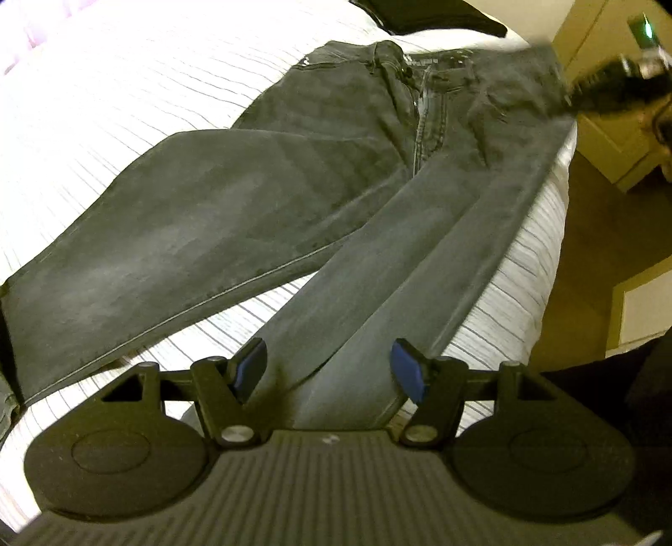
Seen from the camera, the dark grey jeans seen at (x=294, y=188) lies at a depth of 30.1 centimeters.
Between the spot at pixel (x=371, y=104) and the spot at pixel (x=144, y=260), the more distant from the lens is the spot at pixel (x=371, y=104).
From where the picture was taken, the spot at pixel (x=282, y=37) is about 43.2 centimeters away.
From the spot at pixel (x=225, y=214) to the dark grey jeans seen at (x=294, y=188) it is 7.3 centimeters.
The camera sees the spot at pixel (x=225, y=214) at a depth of 29.2 centimeters.
